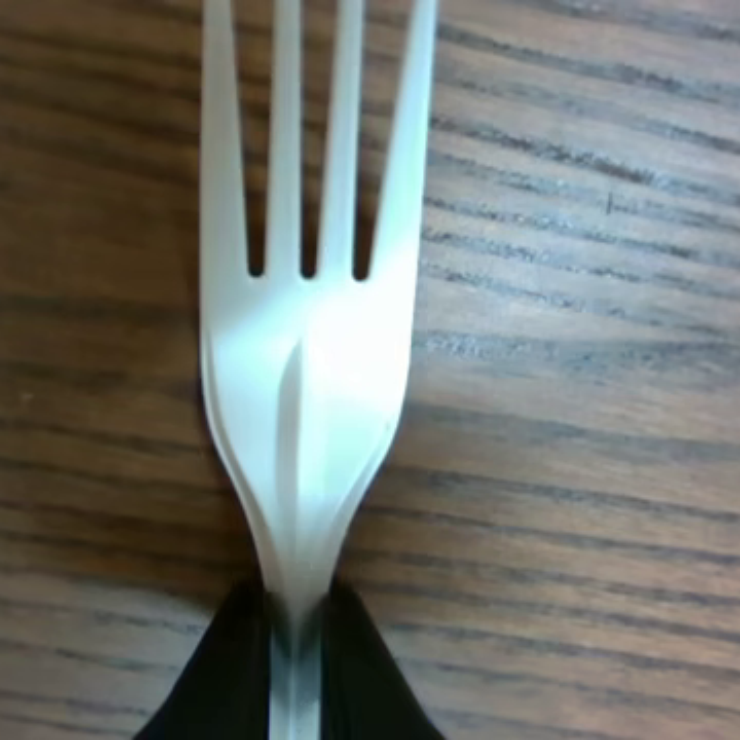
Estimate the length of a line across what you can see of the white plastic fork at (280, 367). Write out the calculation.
Real size: about 2.7 cm
Edges: (201, 365), (405, 371)
Size in the image = sqrt((405 - 201)^2 + (371 - 365)^2) = 204 px
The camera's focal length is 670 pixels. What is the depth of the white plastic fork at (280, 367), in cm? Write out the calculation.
Depth = focal length * real size / size in the image = 670 * 2.7 / 204 = 8.9 cm
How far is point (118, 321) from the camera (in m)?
0.088
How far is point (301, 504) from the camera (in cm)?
8.9
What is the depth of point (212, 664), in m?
0.068
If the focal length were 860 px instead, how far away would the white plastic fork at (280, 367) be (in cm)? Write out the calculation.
Depth = focal length * real size / size in the image = 860 * 2.7 / 204 = 11.4 cm
